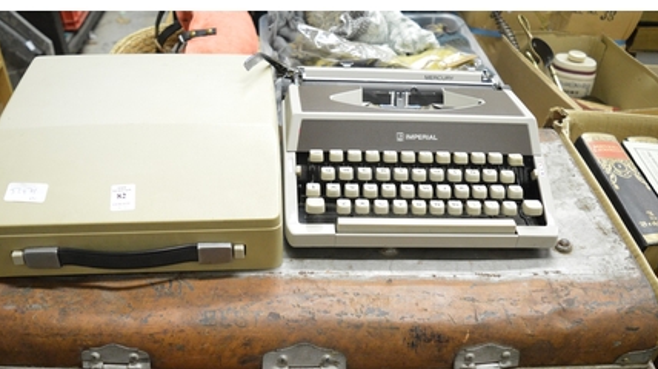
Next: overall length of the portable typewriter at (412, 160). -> 29.6 cm
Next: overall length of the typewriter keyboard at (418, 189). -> 26.4 cm
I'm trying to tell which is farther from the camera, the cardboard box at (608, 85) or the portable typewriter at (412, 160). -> the cardboard box
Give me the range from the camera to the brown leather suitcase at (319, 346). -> 92.8 cm
